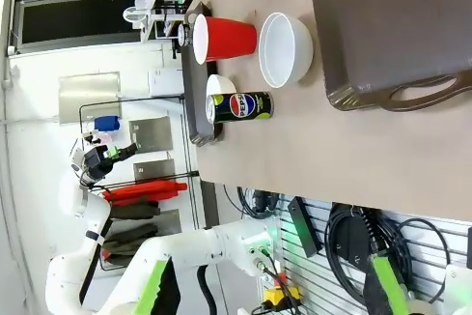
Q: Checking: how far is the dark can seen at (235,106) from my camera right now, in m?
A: 0.603 m
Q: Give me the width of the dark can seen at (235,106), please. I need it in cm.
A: 4.8 cm
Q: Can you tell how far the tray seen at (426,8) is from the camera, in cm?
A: 29.6 cm
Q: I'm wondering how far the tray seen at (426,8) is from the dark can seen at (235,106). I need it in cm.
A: 37.5 cm
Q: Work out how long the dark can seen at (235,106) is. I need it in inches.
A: 4.7 in
